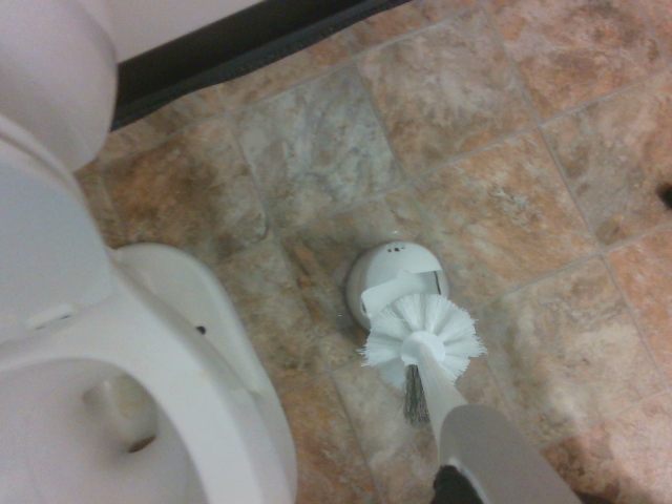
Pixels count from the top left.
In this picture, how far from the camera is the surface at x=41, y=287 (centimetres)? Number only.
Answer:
41.5
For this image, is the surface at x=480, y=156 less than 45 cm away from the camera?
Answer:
No.
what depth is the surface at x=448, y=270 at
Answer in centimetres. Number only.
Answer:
88.1
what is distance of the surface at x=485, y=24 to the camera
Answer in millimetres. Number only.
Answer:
932
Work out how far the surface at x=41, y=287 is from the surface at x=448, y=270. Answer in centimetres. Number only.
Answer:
58.0
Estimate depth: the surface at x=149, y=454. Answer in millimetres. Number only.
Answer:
719
